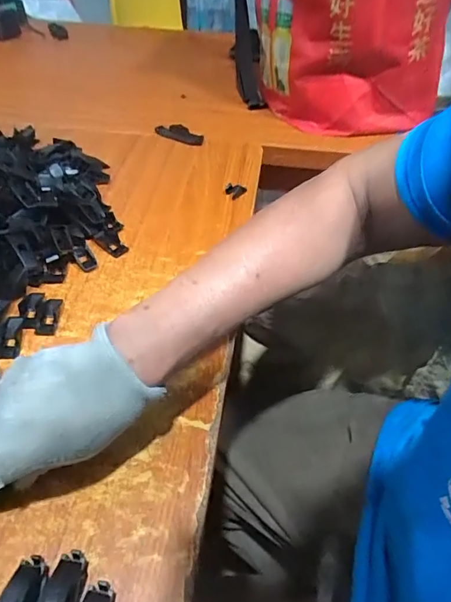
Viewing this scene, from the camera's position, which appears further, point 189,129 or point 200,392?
point 189,129

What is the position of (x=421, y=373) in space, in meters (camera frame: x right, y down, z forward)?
(0.233, 0.086, 0.526)

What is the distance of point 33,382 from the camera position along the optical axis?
276 millimetres

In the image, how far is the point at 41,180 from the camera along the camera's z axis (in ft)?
1.51

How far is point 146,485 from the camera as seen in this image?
315 millimetres

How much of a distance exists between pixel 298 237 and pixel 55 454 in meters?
0.22

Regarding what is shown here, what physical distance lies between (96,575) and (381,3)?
26.93 inches

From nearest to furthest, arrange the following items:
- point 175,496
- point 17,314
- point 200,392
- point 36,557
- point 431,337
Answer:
point 36,557 → point 175,496 → point 200,392 → point 17,314 → point 431,337

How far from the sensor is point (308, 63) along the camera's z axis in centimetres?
64.5

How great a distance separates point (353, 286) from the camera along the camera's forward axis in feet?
1.48

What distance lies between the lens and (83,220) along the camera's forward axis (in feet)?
1.60

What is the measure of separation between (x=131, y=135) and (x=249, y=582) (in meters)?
0.61

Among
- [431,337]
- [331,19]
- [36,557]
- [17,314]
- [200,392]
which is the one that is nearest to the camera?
[36,557]

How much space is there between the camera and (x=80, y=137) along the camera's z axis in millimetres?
673

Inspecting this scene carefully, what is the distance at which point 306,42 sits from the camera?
0.63m

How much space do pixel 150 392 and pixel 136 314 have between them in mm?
53

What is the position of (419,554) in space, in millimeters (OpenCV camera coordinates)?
(121, 158, 275)

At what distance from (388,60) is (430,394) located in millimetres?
451

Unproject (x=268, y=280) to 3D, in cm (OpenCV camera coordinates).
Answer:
(3.2, -1.5, 32.7)

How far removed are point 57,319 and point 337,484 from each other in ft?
1.02

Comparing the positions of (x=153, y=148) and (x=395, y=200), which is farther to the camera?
(x=153, y=148)

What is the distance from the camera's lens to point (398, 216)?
332 mm

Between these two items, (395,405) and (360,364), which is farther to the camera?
(360,364)
